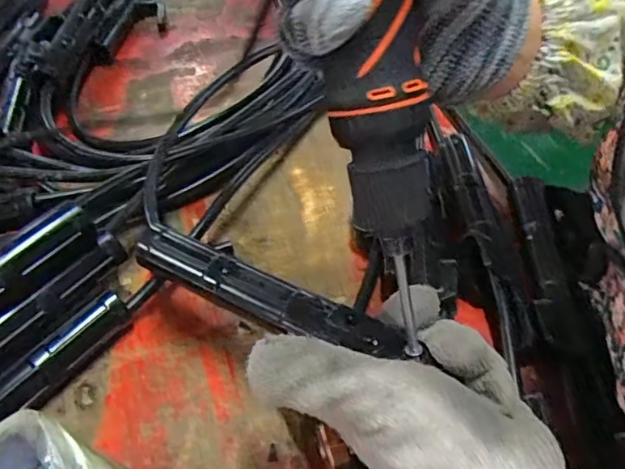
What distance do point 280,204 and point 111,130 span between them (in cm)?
21.0

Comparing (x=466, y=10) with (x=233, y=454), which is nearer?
(x=466, y=10)

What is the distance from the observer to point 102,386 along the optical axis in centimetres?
33.5

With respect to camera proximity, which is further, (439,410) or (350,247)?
(350,247)

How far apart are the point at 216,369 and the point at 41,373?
102 mm

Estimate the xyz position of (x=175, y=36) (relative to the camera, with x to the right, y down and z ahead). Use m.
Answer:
(-0.167, -0.240, 0.661)

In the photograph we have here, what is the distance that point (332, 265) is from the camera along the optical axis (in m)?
0.40

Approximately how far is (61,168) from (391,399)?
32.9cm

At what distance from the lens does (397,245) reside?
0.39 m

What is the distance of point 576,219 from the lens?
0.39 metres

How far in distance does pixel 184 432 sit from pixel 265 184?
22.0cm

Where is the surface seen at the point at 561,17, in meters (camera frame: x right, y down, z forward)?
(0.112, -0.098, 0.246)

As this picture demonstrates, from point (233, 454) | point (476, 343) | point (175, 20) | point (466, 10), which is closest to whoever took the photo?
point (466, 10)

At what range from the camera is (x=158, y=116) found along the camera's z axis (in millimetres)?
558

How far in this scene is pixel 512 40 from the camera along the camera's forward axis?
0.753 ft

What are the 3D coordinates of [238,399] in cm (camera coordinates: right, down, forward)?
(-4.4, 9.8, 32.4)

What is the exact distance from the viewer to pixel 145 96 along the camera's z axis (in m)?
0.56

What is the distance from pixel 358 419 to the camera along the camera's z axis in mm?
225

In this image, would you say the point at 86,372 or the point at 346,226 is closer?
the point at 86,372

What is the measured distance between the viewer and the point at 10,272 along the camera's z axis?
303 mm

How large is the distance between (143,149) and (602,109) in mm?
374

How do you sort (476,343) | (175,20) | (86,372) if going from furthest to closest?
(175,20) → (86,372) → (476,343)

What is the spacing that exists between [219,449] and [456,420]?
5.91 inches
